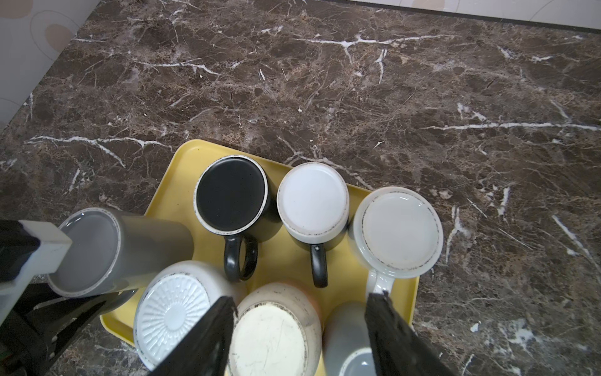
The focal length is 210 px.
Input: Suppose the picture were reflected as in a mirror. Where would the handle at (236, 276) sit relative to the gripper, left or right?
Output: right
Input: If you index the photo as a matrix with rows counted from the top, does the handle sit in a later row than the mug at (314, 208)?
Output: yes
